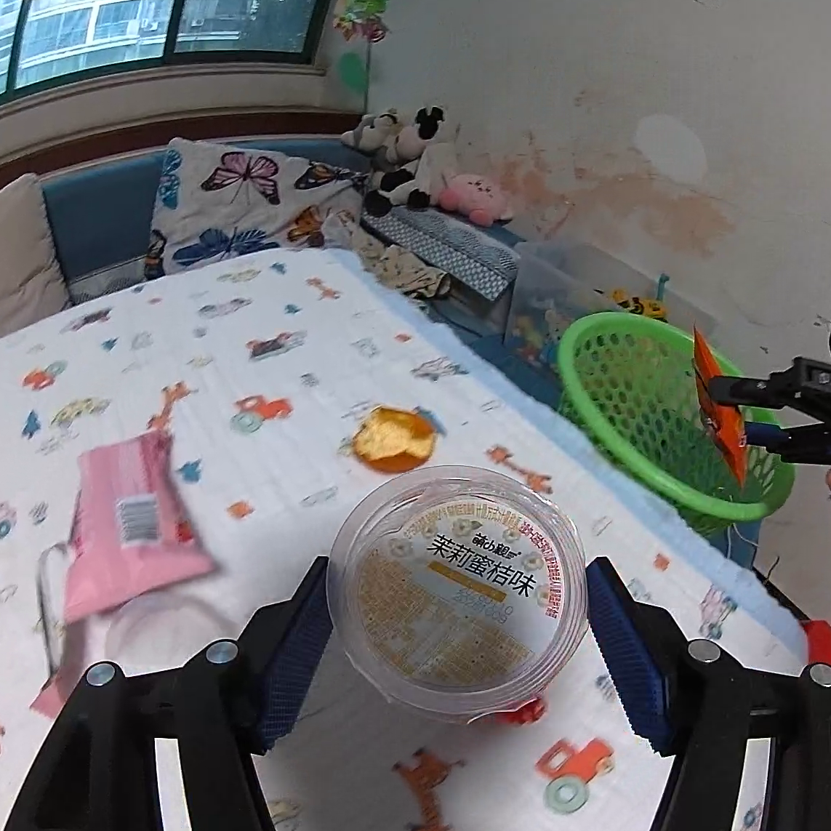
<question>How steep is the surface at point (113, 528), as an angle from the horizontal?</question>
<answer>Approx. 10 degrees</answer>
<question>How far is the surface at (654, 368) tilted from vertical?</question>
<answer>Approx. 2 degrees</answer>
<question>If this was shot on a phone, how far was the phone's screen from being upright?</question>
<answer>Approx. 40 degrees</answer>
